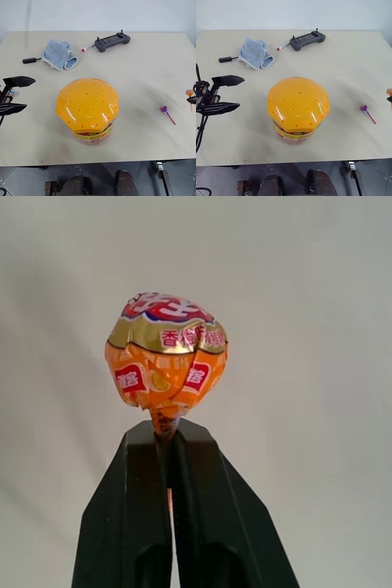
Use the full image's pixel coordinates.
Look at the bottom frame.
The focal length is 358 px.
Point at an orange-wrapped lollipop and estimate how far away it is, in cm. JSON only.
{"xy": [166, 362], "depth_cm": 7.9}
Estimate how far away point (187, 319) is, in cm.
8.3
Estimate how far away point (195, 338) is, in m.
0.081
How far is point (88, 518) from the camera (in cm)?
6.7
